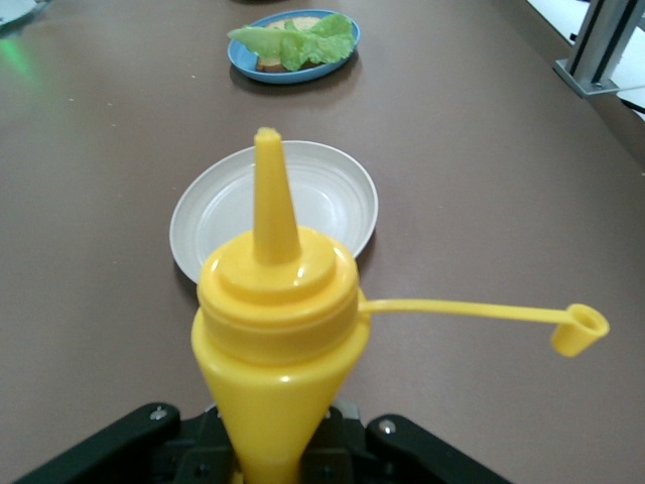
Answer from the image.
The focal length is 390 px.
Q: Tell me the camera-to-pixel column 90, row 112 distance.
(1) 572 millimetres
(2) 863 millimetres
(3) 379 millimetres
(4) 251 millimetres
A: 1
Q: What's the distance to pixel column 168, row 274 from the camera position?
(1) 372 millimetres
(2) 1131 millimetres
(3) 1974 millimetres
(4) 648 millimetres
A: 1
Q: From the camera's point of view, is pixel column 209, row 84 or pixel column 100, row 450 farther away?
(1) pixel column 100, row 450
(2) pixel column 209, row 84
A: 2
